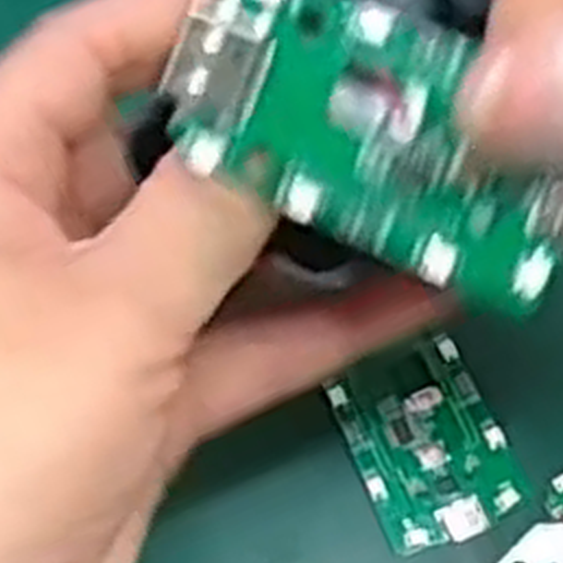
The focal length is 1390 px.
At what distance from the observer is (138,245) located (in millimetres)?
192

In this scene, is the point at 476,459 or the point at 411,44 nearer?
the point at 411,44

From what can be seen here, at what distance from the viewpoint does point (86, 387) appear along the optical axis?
0.179 m

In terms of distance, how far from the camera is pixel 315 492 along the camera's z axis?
295 millimetres

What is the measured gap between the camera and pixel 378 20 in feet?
0.662

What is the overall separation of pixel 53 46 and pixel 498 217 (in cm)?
7.8

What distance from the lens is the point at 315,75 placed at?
8.03 inches

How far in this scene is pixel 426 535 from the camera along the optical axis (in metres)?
0.292

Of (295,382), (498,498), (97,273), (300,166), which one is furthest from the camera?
(498,498)

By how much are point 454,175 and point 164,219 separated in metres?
0.043

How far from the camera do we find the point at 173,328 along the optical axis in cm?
19.2

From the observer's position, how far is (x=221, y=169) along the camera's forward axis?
0.205m

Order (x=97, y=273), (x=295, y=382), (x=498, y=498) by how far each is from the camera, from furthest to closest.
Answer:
(x=498, y=498)
(x=295, y=382)
(x=97, y=273)

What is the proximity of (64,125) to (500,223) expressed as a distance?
7.1 centimetres

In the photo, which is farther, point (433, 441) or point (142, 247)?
point (433, 441)

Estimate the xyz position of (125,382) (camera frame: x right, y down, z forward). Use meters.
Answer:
(-0.021, 0.013, 0.183)

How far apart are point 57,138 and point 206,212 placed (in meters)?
0.035

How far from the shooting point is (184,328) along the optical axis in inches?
7.62

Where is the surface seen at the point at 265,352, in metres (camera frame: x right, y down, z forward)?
(-0.003, 0.012, 0.242)

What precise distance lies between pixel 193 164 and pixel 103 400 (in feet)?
0.133

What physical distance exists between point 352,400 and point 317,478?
0.063 ft

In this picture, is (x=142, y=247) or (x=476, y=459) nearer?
(x=142, y=247)

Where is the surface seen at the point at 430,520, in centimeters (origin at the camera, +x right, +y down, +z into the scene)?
(3.2, 5.1, 29.3)
